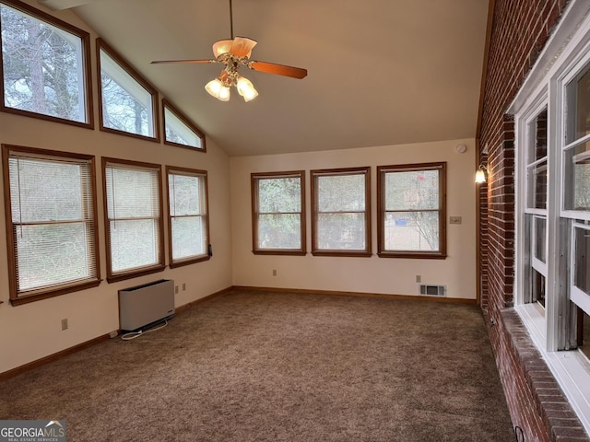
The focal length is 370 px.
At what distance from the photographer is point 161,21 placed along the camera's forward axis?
13.1 feet

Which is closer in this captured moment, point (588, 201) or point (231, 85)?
point (588, 201)

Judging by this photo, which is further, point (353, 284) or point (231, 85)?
point (353, 284)

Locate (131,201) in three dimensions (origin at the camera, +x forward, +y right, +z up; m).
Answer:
(4.77, -2.10, 0.25)

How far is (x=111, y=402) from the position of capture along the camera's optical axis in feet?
9.57

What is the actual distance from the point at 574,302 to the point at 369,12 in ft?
10.0

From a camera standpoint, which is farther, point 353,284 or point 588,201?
point 353,284

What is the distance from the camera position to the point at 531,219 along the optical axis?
2408mm

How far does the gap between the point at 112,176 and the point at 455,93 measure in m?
4.30

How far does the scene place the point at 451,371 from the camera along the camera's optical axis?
131 inches

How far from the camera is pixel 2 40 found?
3.39 meters

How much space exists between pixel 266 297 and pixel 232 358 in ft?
8.28

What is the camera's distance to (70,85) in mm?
4020

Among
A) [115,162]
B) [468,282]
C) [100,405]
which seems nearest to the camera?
[100,405]

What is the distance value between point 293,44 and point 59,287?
355 centimetres

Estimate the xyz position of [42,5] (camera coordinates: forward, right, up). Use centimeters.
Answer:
(370, -251, 214)

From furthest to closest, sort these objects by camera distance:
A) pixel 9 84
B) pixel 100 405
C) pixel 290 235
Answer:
pixel 290 235 → pixel 9 84 → pixel 100 405

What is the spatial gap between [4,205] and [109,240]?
1.19 m

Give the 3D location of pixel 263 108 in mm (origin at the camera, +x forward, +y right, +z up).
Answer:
(5293, -453, 1607)

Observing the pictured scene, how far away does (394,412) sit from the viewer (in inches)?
106

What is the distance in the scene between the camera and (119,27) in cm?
417

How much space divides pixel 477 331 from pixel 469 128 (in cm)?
279

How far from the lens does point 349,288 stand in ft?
20.5
